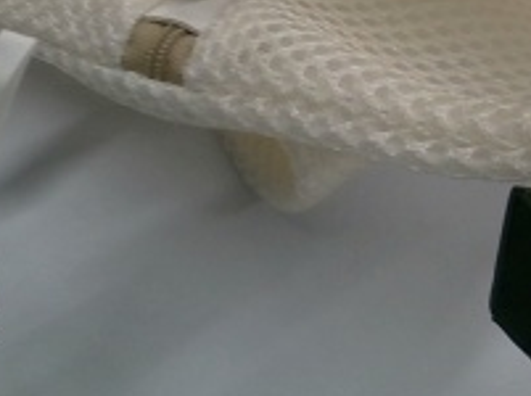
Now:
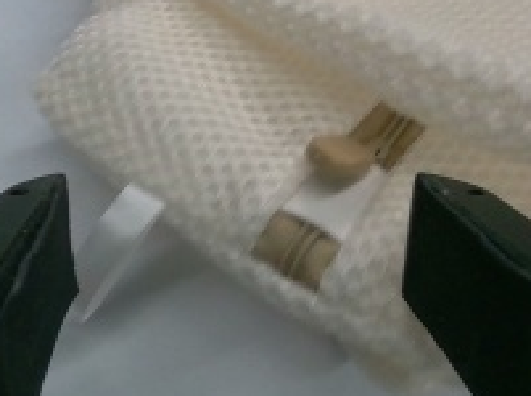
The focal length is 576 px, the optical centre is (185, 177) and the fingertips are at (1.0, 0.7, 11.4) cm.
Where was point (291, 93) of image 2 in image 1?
out of view
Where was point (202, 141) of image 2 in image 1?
out of view
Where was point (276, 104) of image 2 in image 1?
out of view
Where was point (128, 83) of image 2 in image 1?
out of view
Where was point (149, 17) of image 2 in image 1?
out of view
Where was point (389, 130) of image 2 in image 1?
out of view
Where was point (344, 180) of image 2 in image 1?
out of view
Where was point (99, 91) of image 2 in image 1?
out of view
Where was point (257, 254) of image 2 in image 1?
[126, 64]
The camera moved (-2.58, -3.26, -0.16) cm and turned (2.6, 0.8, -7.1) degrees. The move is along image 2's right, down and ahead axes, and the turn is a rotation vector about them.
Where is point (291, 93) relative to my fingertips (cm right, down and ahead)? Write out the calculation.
Match in image 1: out of view, so can't triangulate
Depth by eye ≈ 13.1 cm
Right of the camera = (x - centre x) × depth / focal length = (291 - 185) × 13.1 / 576 = 2.4 cm
Down from the camera = (y - centre y) × depth / focal length = (93 - 177) × 13.1 / 576 = -1.9 cm
Offset = (right, down, depth) - fingertips = (2.4, -1.9, 13.1) - (1.0, 0.7, 11.4) = (1.4, -2.6, 1.7) cm
Is that point where the fingertips would close? no
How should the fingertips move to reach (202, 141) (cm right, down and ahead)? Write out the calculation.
Match in image 1: out of view, so can't triangulate
Depth by eye ≈ 12.0 cm
Right of the camera = (x - centre x) × depth / focal length = (202 - 185) × 12.0 / 576 = 0.4 cm
Down from the camera = (y - centre y) × depth / focal length = (141 - 177) × 12.0 / 576 = -0.8 cm
Offset = (right, down, depth) - fingertips = (0.4, -0.8, 12.0) - (1.0, 0.7, 11.4) = (-0.6, -1.5, 0.6) cm
Is that point where the fingertips would close? maybe
